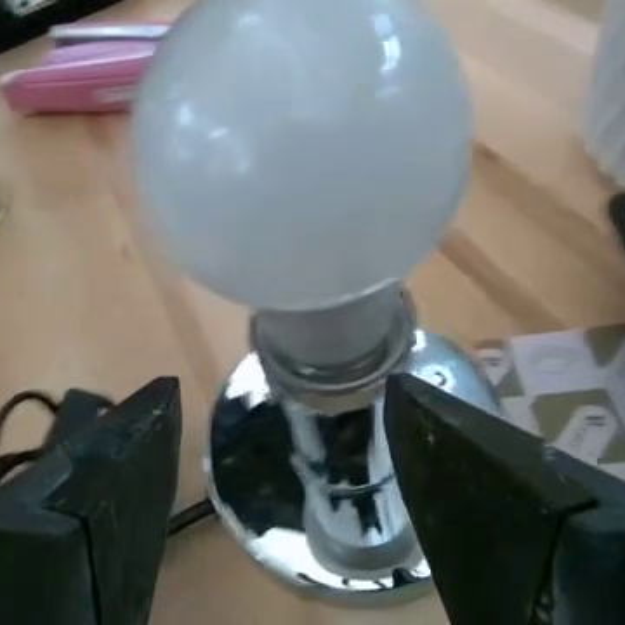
[INFO] up-down alignment to the lightbulb at (302, 113), tool frame (inches): up by 2.1
